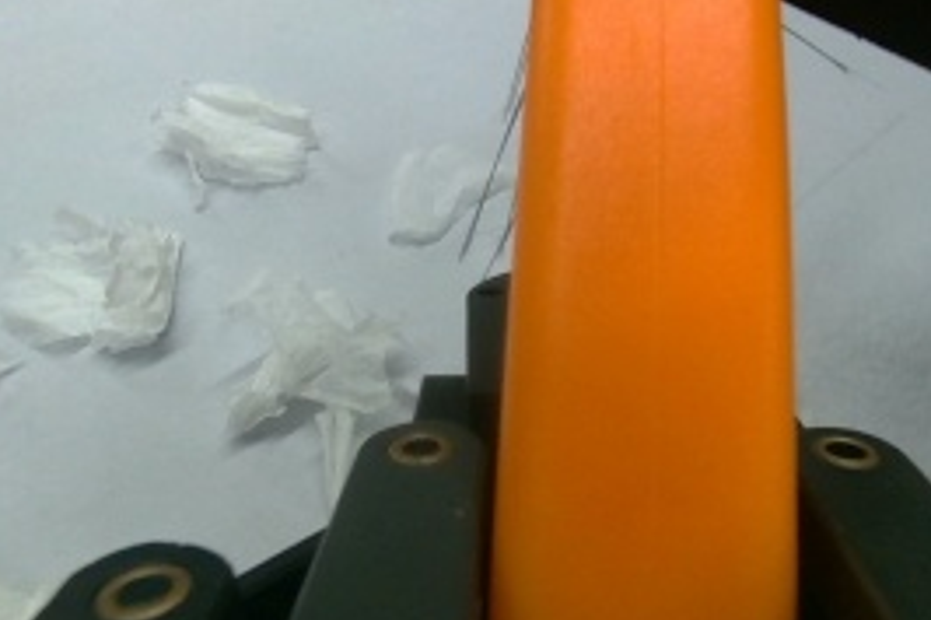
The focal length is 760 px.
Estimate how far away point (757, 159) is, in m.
0.077
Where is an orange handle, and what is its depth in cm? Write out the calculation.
Position in the image: (645, 534)
Edge pixels: (505, 378), (792, 378)
Span in pixels = 792 - 505 = 287 px
True span ≈ 2.7 cm
Depth = focal length * true span / span in pixels = 760 * 2.7 / 287 = 7.1 cm
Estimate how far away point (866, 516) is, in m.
0.071
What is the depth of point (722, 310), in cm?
7.2
